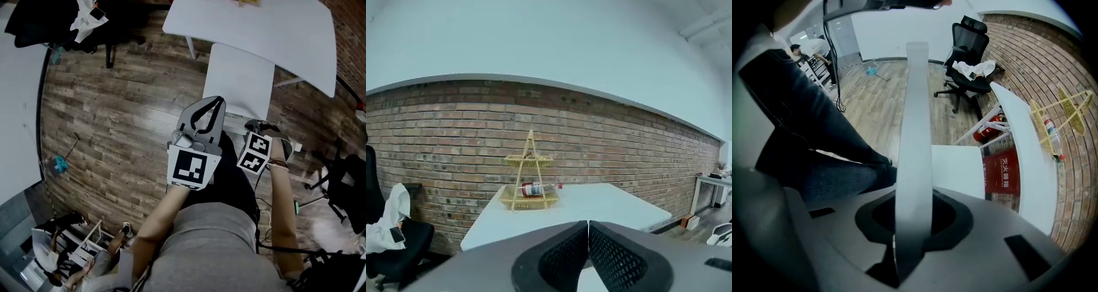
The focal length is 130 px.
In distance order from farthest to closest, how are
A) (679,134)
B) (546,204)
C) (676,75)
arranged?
1. (679,134)
2. (676,75)
3. (546,204)

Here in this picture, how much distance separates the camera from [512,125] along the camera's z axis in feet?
2.966

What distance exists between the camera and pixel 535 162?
1.800 feet

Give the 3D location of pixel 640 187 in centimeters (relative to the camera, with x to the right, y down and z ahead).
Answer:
(83.8, 39.1, 98.6)

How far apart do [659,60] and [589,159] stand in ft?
4.034

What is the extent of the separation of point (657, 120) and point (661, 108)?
0.619 ft

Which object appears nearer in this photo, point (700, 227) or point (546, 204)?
point (546, 204)

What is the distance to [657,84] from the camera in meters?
0.876

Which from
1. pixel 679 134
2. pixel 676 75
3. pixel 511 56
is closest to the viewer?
pixel 511 56

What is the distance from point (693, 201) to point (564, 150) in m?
2.095

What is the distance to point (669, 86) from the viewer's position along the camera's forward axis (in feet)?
2.923

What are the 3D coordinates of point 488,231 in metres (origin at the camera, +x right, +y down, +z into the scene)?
(-0.209, 0.264, 0.373)

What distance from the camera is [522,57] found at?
78.0 cm

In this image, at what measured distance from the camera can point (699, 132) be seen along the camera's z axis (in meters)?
1.107

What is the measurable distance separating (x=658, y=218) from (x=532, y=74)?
101.7 cm

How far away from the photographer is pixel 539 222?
17.25 inches

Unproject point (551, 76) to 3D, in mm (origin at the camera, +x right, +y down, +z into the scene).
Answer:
(4, -436, 795)

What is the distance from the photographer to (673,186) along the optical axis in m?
1.038

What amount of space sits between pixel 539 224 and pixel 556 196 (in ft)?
0.576

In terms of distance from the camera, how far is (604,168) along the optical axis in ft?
3.131

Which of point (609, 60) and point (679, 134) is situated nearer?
point (609, 60)

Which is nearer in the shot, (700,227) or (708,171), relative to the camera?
(700,227)

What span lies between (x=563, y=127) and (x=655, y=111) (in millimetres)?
869
